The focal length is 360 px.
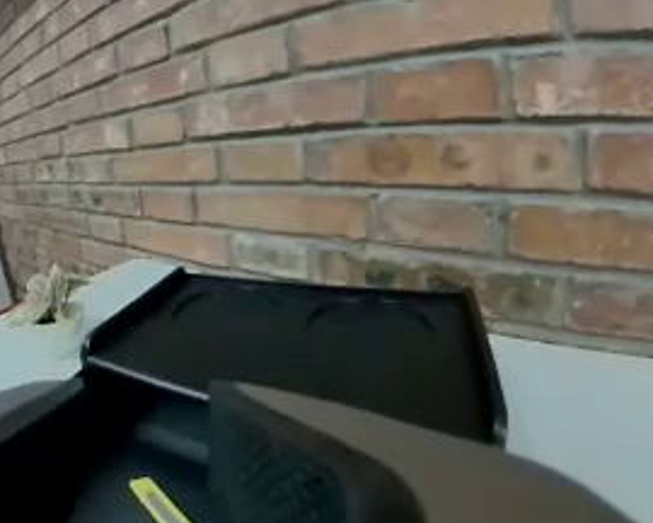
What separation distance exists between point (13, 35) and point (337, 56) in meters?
0.773

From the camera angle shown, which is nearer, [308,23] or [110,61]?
[308,23]

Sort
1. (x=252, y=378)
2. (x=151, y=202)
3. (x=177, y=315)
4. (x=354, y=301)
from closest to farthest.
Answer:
(x=252, y=378) → (x=177, y=315) → (x=354, y=301) → (x=151, y=202)

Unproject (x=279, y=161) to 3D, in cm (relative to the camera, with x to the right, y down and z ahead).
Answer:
(-4.7, -10.9, 39.6)

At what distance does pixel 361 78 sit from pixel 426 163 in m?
0.096

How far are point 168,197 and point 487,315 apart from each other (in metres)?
0.415

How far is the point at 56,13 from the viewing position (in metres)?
0.436

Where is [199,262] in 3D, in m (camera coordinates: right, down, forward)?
(-0.176, 0.004, 0.503)

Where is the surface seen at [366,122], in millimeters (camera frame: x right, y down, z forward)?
(43, -128, 347)

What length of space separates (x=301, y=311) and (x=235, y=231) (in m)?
0.217

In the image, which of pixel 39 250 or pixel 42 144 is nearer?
pixel 42 144

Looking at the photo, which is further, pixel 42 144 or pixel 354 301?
pixel 42 144

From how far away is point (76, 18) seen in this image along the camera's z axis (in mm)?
425

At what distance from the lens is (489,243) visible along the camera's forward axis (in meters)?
0.346

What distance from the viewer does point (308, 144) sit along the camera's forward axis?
14.79 inches

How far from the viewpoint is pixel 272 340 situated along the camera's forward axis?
0.242 m

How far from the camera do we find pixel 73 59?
0.462 metres

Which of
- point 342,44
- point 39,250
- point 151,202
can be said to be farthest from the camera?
point 39,250

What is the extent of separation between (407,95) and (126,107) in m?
0.393

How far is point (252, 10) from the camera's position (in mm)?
337

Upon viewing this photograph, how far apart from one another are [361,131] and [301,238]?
13.4cm

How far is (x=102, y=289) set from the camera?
17.62 inches

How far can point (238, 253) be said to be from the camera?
46.5 cm
